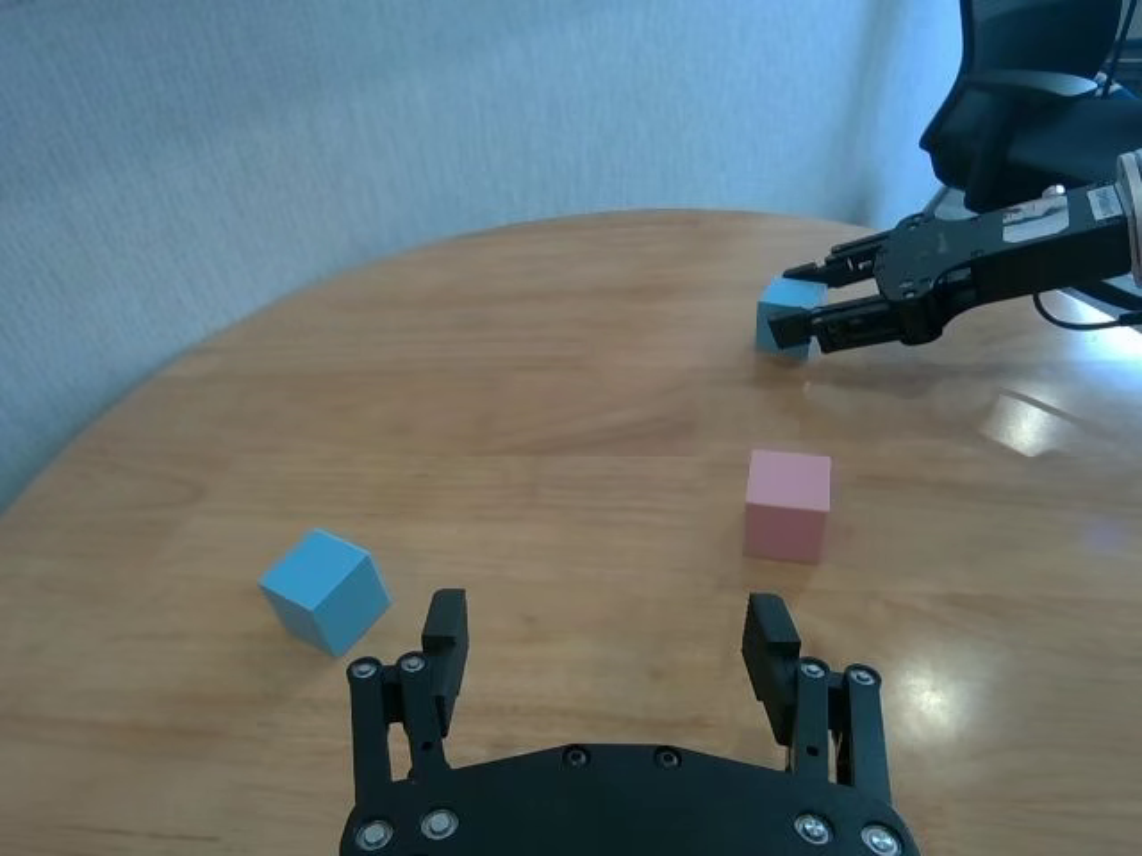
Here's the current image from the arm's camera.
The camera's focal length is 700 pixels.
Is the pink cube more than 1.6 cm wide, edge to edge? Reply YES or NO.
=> YES
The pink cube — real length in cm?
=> about 4.1 cm
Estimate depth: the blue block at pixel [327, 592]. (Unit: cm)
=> about 24.8 cm
